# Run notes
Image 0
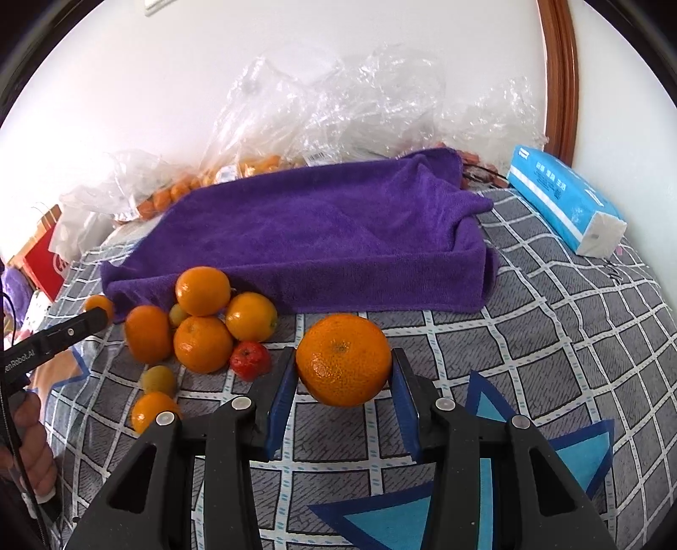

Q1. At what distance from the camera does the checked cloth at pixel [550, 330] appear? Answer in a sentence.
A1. The range from the camera to the checked cloth at pixel [550, 330] is 0.125m.

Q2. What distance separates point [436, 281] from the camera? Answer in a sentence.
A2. In camera coordinates, point [436, 281] has a depth of 0.155m.

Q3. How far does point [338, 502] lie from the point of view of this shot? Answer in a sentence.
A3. The range from the camera to point [338, 502] is 0.086m.

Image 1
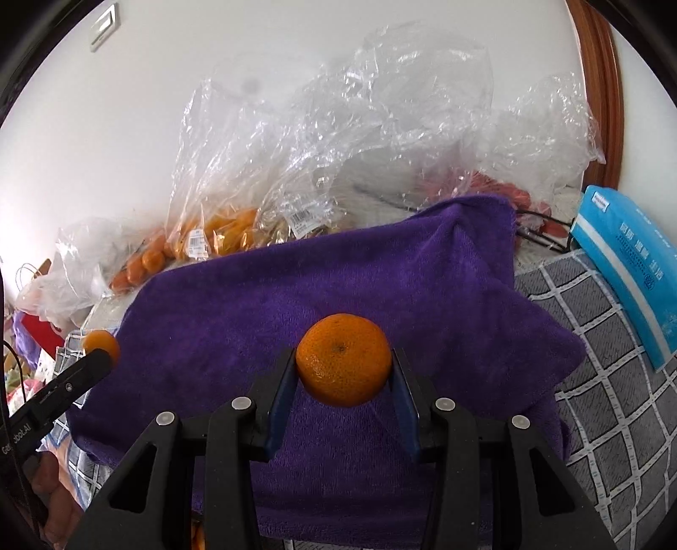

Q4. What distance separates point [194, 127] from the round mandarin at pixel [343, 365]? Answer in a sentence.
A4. The distance from point [194, 127] to the round mandarin at pixel [343, 365] is 0.308m.

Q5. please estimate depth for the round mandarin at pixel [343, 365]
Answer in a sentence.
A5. Judging by eye, the round mandarin at pixel [343, 365] is 0.098m from the camera.

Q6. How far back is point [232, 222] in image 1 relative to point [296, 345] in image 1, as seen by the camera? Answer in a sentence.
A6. Depth-wise, point [232, 222] in image 1 exceeds point [296, 345] in image 1 by 0.113m.

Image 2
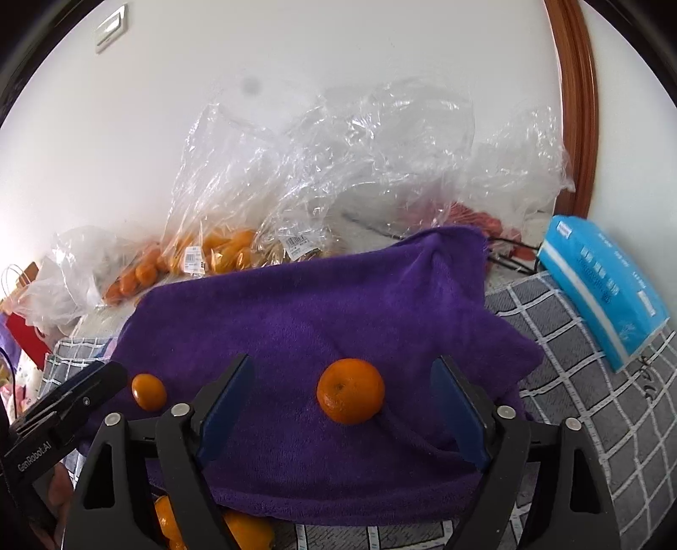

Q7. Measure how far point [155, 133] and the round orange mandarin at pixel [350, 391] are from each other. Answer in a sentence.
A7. The distance of point [155, 133] from the round orange mandarin at pixel [350, 391] is about 0.464m.

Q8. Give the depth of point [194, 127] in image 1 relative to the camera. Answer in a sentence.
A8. The camera is separated from point [194, 127] in image 1 by 0.226m.

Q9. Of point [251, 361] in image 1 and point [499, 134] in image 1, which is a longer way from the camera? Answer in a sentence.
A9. Between point [251, 361] in image 1 and point [499, 134] in image 1, the more distant from the lens is point [499, 134] in image 1.

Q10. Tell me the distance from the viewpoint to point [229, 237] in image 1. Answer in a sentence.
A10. The depth of point [229, 237] in image 1 is 0.282m.

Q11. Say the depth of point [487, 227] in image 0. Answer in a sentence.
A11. The z-distance from the camera to point [487, 227] in image 0 is 0.230m.

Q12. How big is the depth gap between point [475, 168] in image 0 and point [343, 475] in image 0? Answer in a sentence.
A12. Behind point [343, 475] in image 0, at a greater camera distance, sits point [475, 168] in image 0, by 0.208m.

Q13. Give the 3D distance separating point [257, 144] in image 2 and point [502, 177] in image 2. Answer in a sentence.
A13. distance from point [257, 144] in image 2 to point [502, 177] in image 2 is roughly 0.316m

